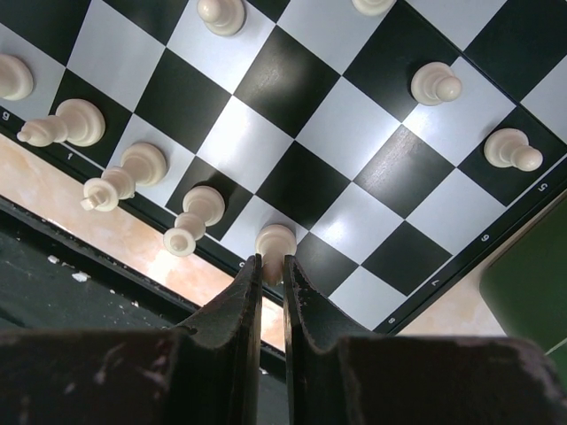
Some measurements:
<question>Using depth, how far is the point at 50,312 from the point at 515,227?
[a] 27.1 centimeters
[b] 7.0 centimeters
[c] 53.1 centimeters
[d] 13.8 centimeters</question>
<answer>a</answer>
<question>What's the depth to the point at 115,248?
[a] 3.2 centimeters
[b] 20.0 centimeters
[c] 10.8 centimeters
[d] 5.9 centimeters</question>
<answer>b</answer>
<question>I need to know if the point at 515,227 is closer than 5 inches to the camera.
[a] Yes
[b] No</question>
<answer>b</answer>
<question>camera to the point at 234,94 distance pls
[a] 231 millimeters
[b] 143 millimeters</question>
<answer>b</answer>
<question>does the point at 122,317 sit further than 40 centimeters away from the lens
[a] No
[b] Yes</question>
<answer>a</answer>
